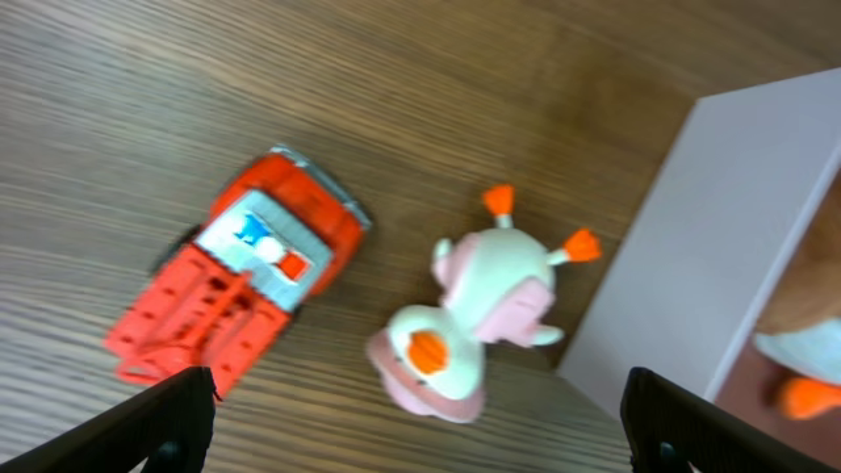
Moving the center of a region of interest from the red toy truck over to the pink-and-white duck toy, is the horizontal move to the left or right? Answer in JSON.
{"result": "right"}
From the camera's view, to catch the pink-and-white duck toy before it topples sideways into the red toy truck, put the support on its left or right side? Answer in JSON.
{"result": "left"}
